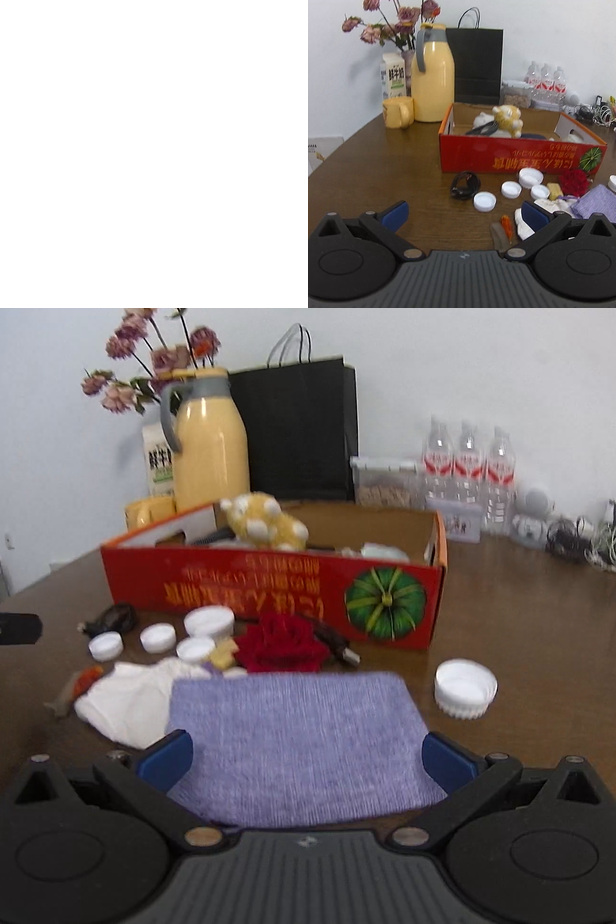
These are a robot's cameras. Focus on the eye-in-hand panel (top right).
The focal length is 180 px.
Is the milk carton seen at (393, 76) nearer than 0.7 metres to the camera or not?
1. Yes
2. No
1
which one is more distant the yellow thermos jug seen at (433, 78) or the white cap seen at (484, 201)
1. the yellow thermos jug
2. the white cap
1
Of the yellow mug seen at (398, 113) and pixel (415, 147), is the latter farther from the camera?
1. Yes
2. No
2
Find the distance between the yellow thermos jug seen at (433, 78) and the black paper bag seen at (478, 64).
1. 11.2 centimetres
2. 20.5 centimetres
2
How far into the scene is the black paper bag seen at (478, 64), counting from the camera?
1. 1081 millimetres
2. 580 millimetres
2
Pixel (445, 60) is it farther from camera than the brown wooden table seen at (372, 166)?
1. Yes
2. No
1
